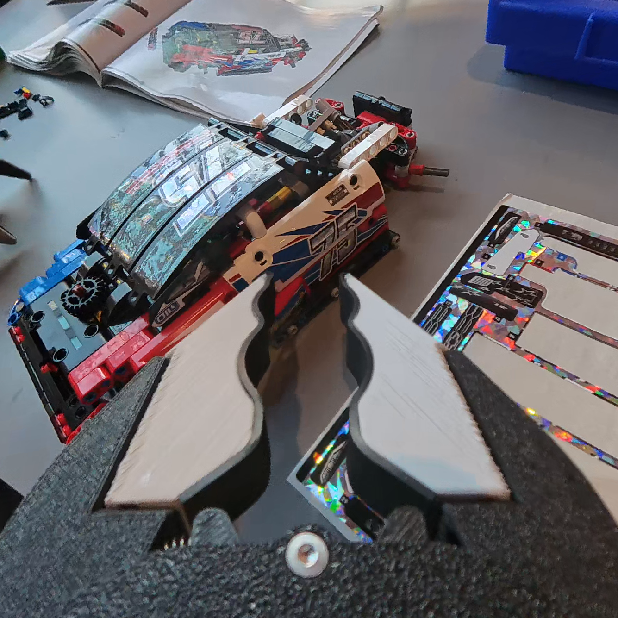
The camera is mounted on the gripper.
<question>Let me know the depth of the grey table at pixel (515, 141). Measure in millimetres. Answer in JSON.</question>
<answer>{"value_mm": 244}</answer>
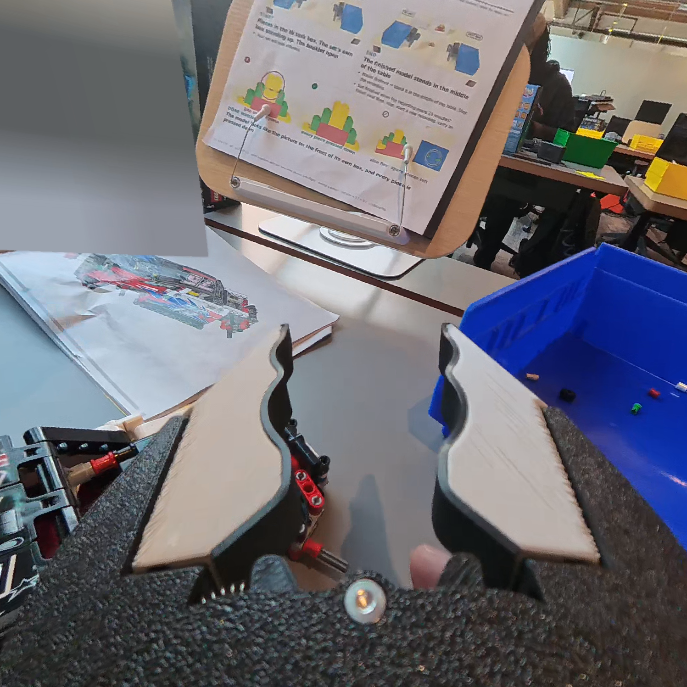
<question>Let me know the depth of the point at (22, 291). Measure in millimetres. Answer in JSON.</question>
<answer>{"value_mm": 307}</answer>
